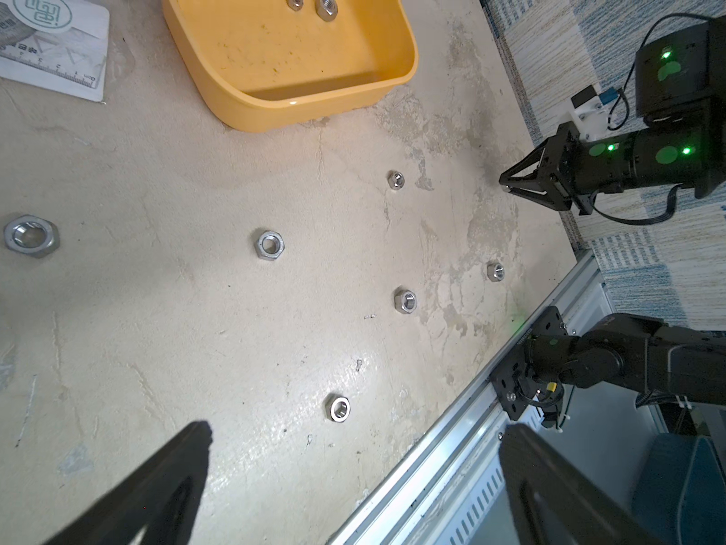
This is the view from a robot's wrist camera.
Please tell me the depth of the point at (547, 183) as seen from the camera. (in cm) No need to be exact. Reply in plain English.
Maybe 38 centimetres.
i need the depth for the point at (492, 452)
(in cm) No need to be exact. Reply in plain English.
41 centimetres, roughly.
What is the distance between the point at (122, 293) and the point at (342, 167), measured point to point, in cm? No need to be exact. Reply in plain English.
~23 centimetres
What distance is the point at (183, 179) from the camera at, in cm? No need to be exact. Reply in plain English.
The depth is 26 centimetres.
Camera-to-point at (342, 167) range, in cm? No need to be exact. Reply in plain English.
34 centimetres.
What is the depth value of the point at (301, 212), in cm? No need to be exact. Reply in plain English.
About 31 centimetres.
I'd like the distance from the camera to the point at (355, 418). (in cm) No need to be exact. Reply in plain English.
Roughly 31 centimetres.
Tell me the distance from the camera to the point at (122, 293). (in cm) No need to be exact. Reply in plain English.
About 23 centimetres from the camera.
